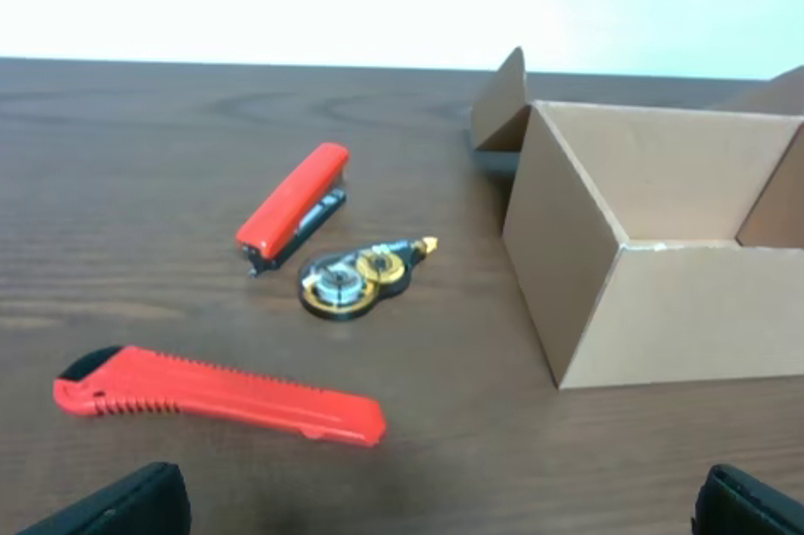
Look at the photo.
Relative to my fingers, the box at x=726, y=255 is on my right.
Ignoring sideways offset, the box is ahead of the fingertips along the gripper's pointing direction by 15.1 cm.
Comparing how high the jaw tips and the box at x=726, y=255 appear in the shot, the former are lower.
